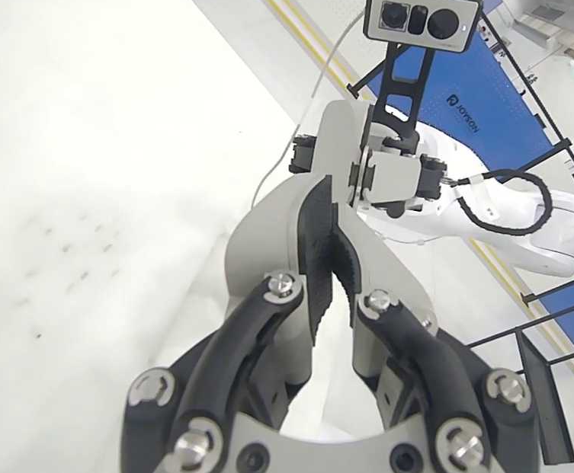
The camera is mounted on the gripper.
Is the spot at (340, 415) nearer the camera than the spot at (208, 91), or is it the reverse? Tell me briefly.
The spot at (208, 91) is closer.

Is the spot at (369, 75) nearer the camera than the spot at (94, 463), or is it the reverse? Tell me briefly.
The spot at (94, 463) is closer.

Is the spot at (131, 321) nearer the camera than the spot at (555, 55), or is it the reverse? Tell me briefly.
The spot at (131, 321) is closer.

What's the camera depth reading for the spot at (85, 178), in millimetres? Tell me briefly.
That's 333 millimeters.

